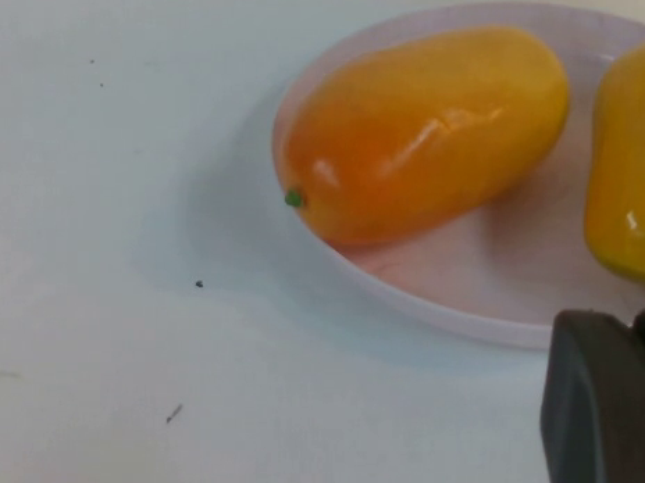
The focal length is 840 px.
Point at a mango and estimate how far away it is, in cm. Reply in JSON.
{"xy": [434, 122], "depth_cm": 26.4}
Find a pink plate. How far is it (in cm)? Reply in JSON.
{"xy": [490, 275], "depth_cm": 28.4}
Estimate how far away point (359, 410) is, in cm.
25.2
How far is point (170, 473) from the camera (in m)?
0.242
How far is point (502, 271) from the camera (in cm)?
28.5
